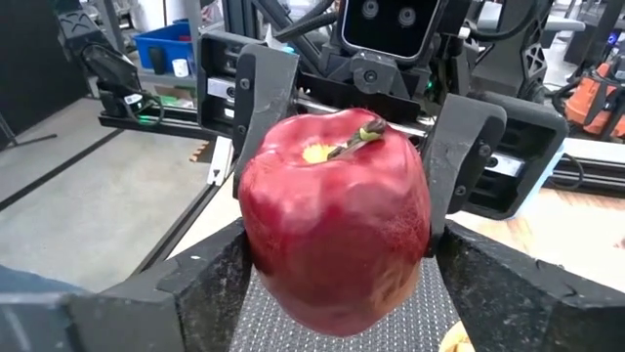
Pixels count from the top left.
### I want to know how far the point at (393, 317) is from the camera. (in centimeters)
28.2

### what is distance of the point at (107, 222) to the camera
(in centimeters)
160.4

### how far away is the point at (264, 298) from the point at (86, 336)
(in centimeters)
27.2

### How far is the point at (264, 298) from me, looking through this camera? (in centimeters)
29.4

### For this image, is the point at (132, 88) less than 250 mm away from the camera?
no

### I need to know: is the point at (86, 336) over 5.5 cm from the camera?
no

